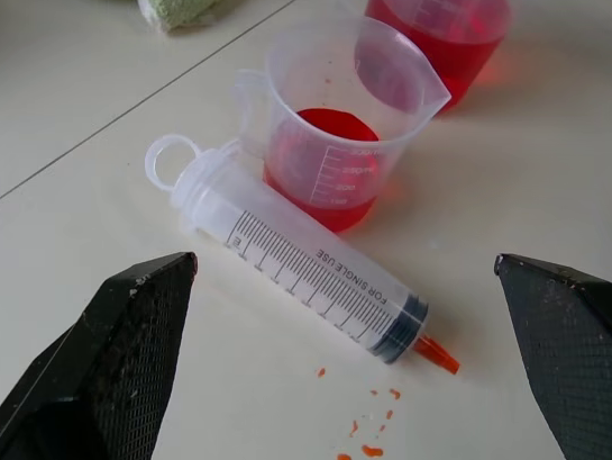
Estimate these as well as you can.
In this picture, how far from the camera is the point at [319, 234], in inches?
about 8.7in
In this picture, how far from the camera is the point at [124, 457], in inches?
about 2.6in
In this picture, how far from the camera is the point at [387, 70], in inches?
about 8.5in
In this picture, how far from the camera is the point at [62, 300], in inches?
about 8.6in
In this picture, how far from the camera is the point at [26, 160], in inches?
about 9.9in
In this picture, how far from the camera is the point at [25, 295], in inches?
about 8.6in
